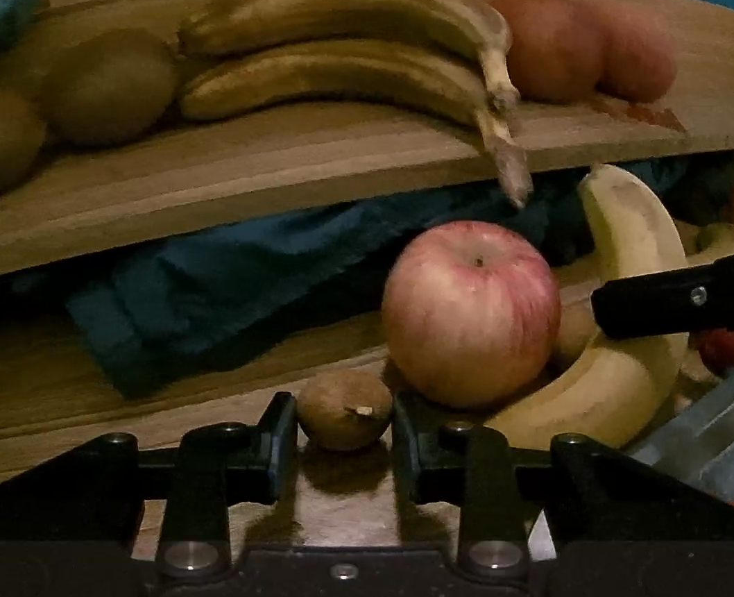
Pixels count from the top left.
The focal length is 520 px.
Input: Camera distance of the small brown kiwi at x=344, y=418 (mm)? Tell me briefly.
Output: Somewhere near 143 mm.
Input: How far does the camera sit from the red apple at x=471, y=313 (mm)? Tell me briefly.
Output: That's 151 mm.
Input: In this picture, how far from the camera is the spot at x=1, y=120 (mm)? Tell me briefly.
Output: Roughly 161 mm.
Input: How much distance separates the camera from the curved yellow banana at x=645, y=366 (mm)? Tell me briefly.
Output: It's roughly 150 mm from the lens.
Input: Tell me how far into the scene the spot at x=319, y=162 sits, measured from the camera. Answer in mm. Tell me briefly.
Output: Somewhere near 188 mm.
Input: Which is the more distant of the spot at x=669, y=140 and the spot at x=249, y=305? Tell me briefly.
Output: That would be the spot at x=669, y=140.
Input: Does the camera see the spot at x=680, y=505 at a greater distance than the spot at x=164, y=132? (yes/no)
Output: No
